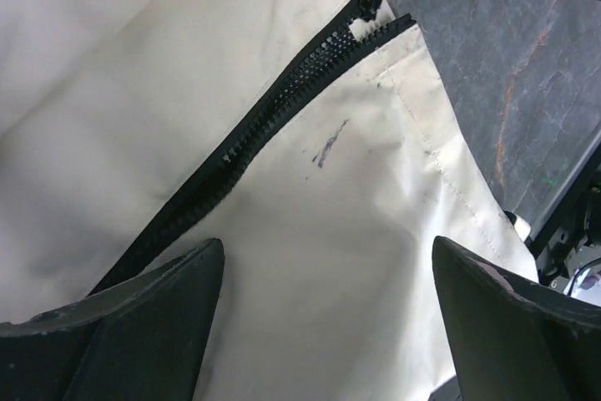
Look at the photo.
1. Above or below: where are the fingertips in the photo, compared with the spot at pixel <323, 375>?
above
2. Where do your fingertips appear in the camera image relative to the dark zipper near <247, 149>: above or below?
below
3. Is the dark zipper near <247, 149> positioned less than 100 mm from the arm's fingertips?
yes
